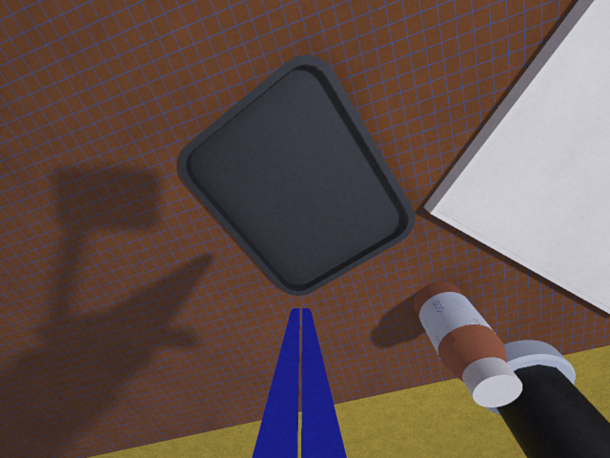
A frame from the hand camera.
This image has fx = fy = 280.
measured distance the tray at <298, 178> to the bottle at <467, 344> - 0.164 m.
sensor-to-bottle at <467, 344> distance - 0.190 m.
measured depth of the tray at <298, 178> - 0.208 m.
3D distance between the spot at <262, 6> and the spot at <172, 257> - 0.194 m.
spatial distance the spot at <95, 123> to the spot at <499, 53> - 0.274 m.
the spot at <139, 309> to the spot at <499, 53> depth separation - 0.084 m.
